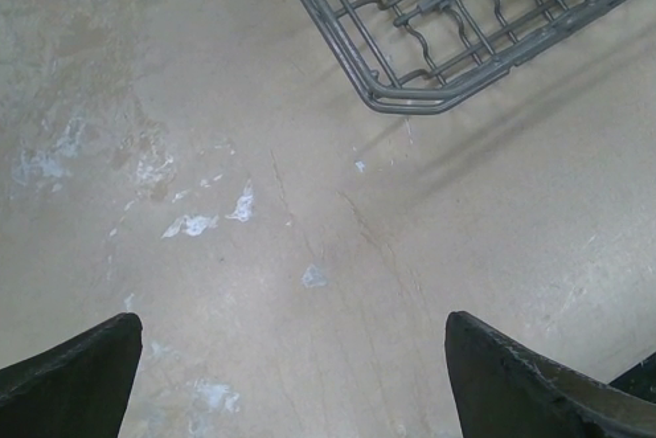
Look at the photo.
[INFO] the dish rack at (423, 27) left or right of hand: Right
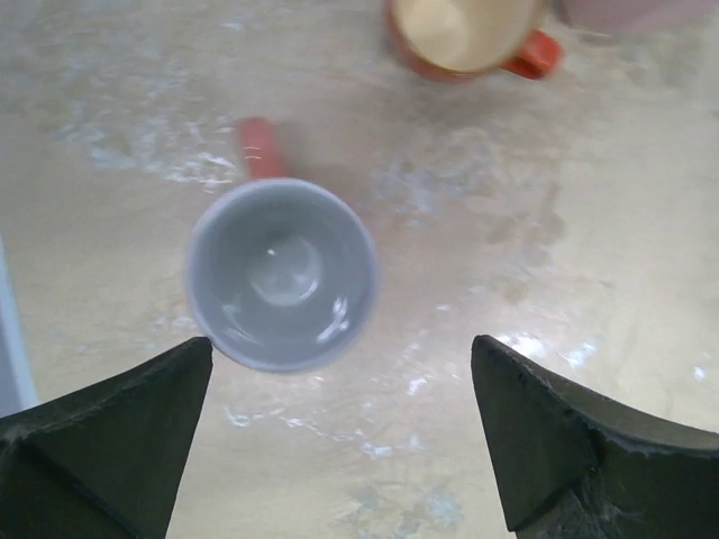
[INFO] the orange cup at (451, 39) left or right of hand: Right
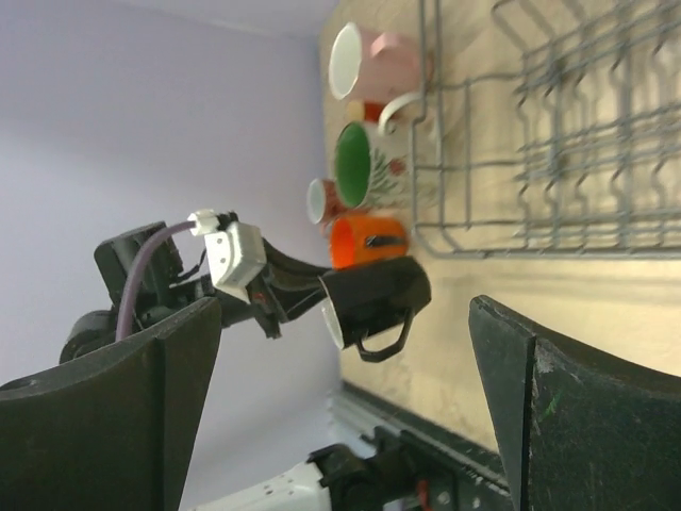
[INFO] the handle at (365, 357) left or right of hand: Right
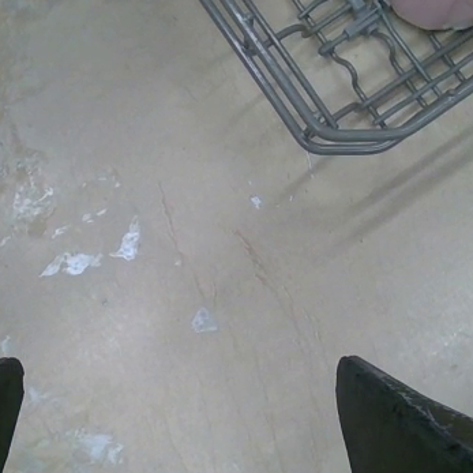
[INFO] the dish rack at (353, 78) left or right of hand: Right
